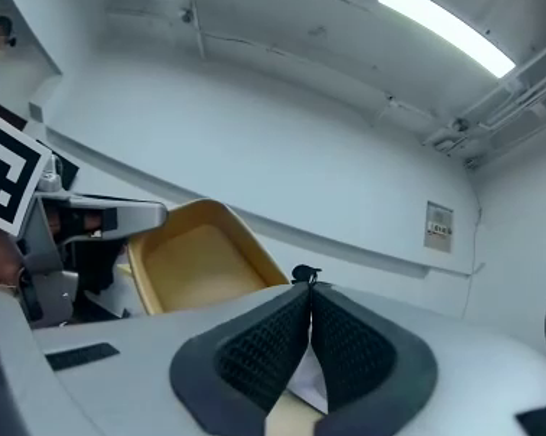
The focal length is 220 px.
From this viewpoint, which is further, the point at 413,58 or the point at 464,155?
the point at 464,155

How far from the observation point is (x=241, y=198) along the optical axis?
6.946 ft

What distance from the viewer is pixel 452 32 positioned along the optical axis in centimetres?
82.4

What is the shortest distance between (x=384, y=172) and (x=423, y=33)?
1.563 meters

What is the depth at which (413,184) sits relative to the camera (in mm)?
2268

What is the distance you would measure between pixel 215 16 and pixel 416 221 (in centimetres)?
341.4

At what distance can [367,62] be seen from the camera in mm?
1834

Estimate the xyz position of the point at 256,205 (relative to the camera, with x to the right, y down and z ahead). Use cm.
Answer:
(-16.1, -11.5, 211.8)

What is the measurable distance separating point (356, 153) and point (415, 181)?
0.857m

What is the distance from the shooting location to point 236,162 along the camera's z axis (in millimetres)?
2147

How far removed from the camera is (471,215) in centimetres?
228.4

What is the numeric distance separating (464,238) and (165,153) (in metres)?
3.729

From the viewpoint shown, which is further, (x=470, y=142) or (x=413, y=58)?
(x=470, y=142)

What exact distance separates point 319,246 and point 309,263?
0.669ft

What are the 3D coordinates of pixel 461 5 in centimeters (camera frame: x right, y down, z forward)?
(158.1, -178.1, 84.6)

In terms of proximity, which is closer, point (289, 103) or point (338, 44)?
point (338, 44)

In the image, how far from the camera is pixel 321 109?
89.92 inches

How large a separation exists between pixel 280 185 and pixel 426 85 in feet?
6.711

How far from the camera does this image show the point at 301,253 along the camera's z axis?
87.30 inches

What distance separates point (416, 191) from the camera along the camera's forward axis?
2.258 meters

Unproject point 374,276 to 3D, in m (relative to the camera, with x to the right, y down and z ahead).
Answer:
(1.083, 0.678, 2.235)
